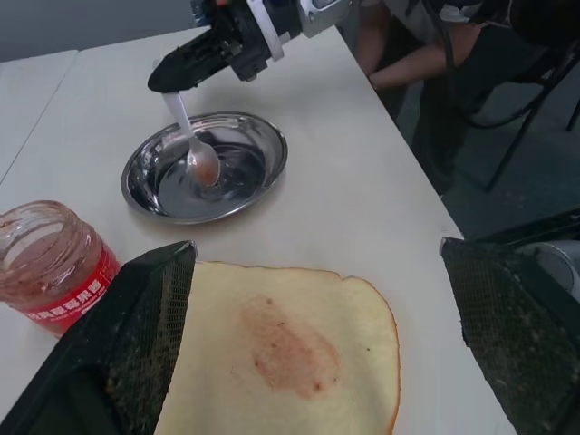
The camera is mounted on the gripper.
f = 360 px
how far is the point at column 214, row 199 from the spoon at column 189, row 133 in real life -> 8.1 cm
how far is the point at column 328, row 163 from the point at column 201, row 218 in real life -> 11.7 cm
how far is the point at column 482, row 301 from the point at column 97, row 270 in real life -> 19.0 cm
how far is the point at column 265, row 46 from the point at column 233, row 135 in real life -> 8.1 cm
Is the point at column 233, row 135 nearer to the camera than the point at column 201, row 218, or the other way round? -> the point at column 201, row 218
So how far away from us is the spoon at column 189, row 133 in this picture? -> 32.8 cm
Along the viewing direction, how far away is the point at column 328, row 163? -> 30.6 cm
